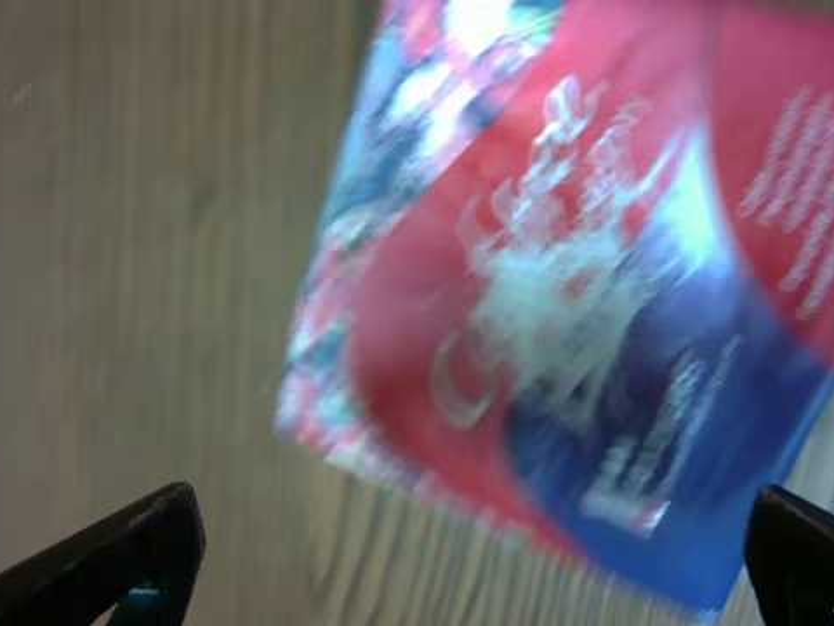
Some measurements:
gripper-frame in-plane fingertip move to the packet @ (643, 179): 4 centimeters right, 5 centimeters up.
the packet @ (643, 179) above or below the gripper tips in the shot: Above.
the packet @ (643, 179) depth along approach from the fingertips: 5 centimeters.
